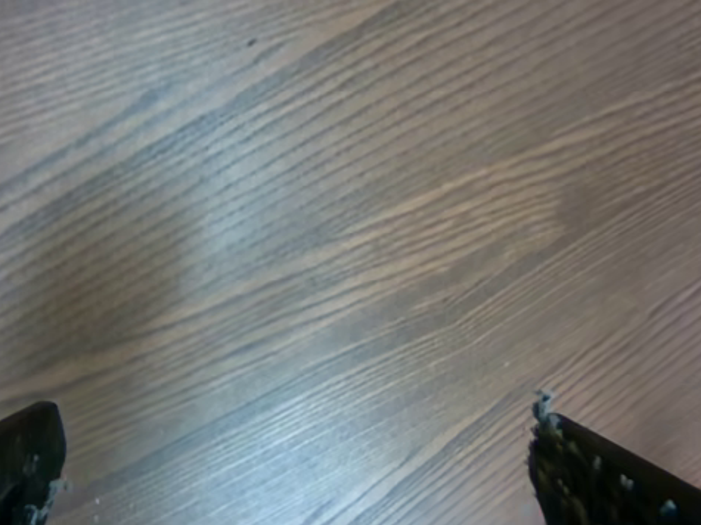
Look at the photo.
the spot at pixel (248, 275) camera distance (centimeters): 28.8
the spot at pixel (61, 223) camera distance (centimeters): 24.7
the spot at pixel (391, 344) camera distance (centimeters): 32.8
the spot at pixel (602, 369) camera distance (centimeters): 39.8
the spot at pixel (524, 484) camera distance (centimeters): 38.2
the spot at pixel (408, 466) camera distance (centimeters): 34.2
